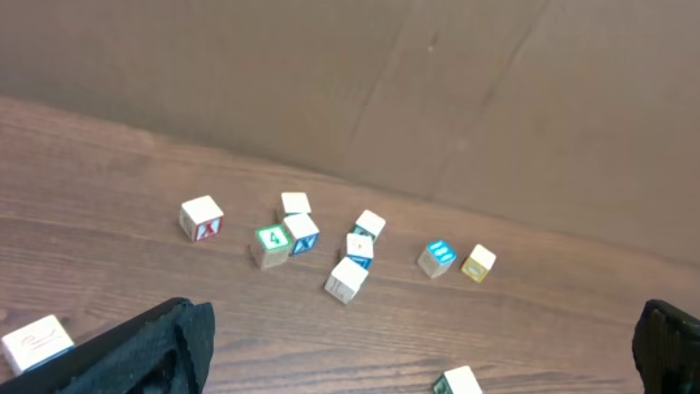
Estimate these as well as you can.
If the camera swivels sideways, in which direction, right or left, is the pale wooden cube at x=202, y=217 lost before it is ever centred? right
Which sits closer to the frame's right border: the whitish cube at x=347, y=277 or the pale wooden cube at x=202, y=217? the whitish cube
If you slide a card upward over the picture from the bottom, which of the whitish cube at x=347, y=277 or the pale wooden cube at x=202, y=217 disappears sooner? the whitish cube
Reading the picture upward from its lower edge, which comes last, the whitish cube at x=347, y=277 or the pale wooden cube at x=202, y=217? the pale wooden cube
